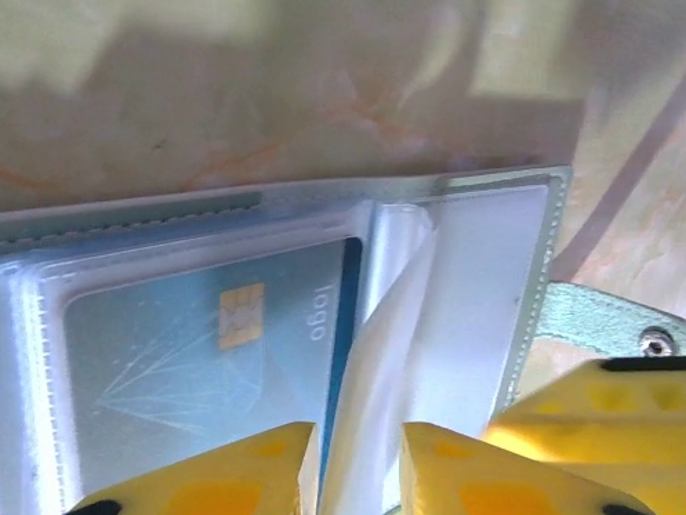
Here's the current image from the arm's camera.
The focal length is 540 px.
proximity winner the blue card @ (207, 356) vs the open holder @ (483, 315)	blue card
